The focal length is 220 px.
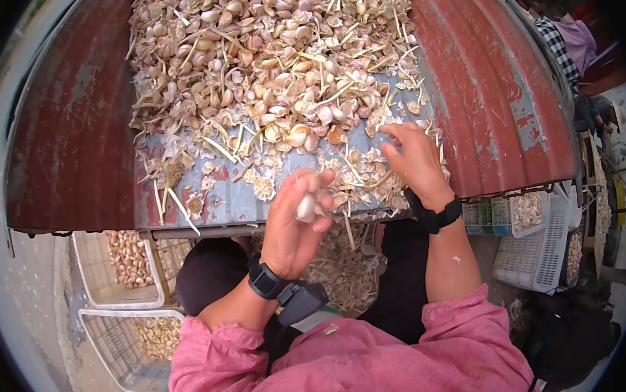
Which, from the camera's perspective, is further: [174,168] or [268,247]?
[174,168]

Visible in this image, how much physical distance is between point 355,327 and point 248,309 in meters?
0.23

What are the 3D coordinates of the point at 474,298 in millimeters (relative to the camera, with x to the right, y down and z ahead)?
(231, 148, 232)

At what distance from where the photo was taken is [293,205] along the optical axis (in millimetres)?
232

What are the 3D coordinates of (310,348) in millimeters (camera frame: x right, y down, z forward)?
(-5, 267, 325)

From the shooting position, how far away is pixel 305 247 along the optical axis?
0.827ft

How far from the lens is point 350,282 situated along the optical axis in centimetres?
72.7

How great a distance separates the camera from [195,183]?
12.69 inches

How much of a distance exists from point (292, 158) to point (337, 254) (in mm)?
449

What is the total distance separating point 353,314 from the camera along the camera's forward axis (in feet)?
2.38

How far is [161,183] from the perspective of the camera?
0.31 meters

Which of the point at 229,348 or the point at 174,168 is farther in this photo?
the point at 174,168

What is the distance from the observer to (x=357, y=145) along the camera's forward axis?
14.06 inches

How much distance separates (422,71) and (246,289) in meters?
0.51

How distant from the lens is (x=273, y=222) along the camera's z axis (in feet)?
0.77

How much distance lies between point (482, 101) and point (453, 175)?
5.82 inches

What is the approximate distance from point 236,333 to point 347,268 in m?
0.54

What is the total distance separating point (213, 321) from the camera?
0.764 feet

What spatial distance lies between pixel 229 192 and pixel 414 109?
1.196 ft

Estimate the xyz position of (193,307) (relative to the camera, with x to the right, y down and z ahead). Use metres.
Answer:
(-0.174, 0.164, 0.262)
